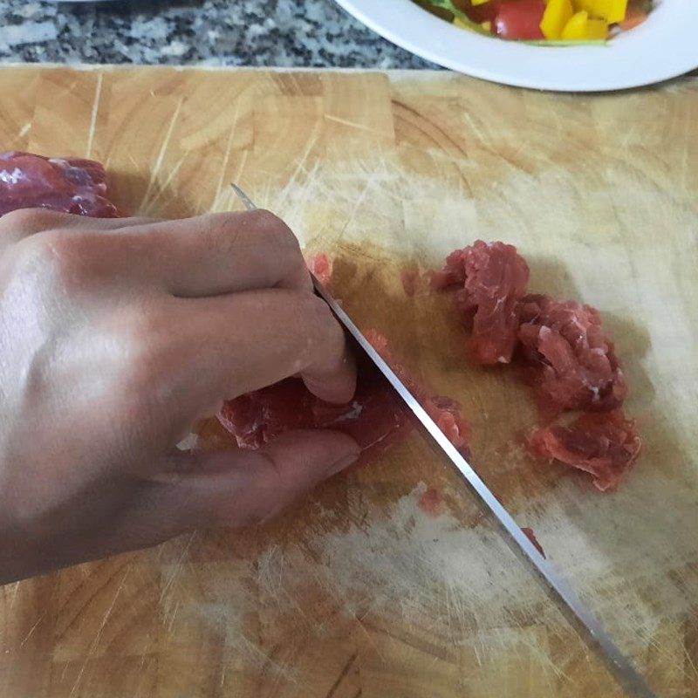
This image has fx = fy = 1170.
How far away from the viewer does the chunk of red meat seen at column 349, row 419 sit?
Looks like 0.388 m.
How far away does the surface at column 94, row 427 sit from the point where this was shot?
I'd say 0.303 m.
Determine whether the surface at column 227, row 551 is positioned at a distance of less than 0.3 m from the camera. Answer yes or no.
no
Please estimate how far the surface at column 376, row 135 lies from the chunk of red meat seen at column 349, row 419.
I'd say 0.122 m.
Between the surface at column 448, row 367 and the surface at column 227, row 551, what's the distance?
Somewhere around 0.100 m.
